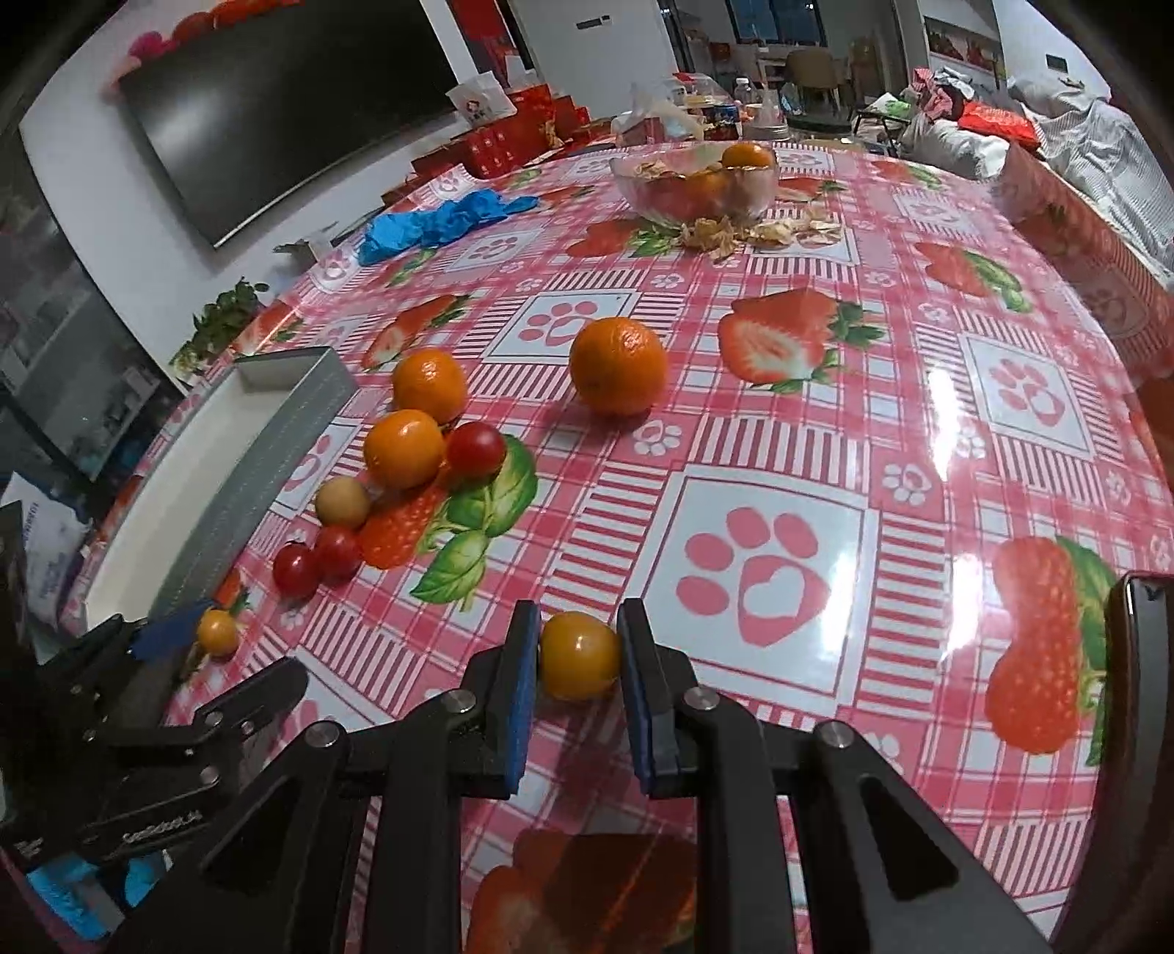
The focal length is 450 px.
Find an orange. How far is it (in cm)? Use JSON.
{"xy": [617, 356], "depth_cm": 15.6}
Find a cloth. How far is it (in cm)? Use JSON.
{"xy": [393, 233], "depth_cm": 44.7}
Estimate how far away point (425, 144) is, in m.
1.888
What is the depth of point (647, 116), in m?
0.550
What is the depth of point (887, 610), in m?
0.107
